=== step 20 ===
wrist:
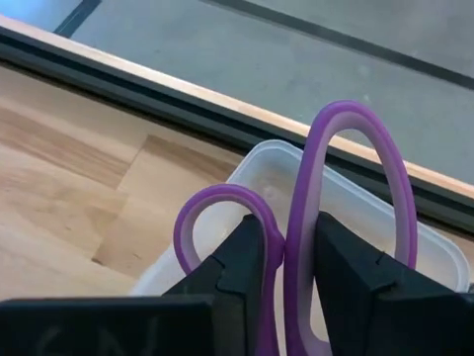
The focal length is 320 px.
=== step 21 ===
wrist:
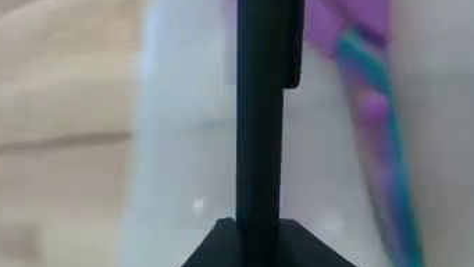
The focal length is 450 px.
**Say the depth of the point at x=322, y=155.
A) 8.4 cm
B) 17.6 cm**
B

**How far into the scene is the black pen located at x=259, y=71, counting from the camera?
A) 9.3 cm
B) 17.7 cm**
A

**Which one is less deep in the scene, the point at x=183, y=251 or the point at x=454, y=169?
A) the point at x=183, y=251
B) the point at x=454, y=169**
B

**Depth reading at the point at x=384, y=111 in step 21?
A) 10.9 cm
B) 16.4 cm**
B

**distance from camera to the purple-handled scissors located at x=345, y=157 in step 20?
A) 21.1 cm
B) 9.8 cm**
A

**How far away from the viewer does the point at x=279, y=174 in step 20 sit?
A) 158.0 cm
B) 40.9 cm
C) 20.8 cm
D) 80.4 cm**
C

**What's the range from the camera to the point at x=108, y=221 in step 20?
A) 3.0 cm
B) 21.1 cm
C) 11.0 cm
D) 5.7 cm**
B

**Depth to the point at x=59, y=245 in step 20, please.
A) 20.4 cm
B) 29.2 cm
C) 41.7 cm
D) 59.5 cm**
A

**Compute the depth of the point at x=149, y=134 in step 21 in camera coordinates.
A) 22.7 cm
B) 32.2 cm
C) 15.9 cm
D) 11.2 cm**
A

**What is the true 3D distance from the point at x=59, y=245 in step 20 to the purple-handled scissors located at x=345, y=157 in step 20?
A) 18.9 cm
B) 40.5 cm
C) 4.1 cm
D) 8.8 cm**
A

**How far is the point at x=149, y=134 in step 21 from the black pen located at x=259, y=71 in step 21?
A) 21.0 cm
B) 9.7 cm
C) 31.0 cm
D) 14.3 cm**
D

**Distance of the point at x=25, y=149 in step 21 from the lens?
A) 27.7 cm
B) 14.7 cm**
A

